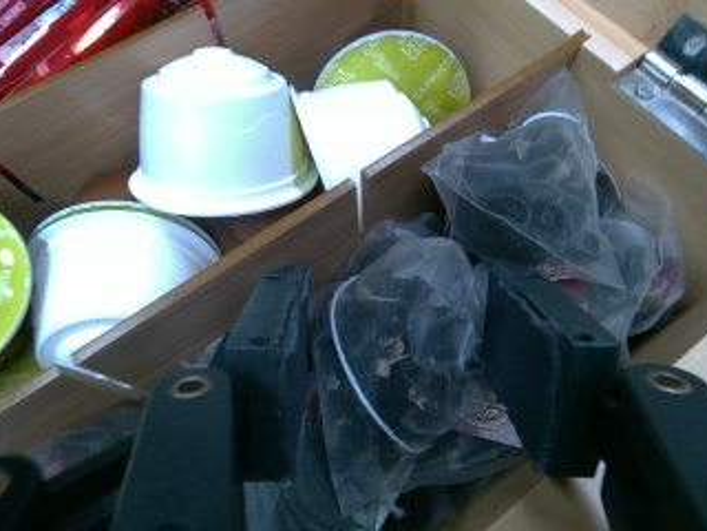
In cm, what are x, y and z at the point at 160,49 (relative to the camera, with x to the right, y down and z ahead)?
(-5.2, -5.8, 12.9)

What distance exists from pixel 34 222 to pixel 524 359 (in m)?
0.144

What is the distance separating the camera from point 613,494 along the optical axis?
6.3cm

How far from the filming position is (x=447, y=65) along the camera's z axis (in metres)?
0.145

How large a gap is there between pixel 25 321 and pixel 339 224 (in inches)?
3.05

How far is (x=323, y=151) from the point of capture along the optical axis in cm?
12.1

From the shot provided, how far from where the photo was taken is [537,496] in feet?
0.228

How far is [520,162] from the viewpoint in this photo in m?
0.105

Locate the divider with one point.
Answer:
[255, 275]

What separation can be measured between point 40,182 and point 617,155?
0.159 m

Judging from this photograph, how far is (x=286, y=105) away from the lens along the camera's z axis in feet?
0.409

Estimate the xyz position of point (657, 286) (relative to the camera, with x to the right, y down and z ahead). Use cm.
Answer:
(7.7, 0.5, 12.0)

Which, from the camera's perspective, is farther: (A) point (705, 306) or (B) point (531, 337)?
(A) point (705, 306)

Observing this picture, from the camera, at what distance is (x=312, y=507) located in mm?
98

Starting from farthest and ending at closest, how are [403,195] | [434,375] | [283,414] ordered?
[403,195] > [434,375] > [283,414]

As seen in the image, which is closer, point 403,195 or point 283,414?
point 283,414

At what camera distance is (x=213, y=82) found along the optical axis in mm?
116

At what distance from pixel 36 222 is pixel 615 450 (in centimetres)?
15.9

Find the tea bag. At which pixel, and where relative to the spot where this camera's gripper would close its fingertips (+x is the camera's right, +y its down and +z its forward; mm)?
(409, 355), offset (2, 11, -16)
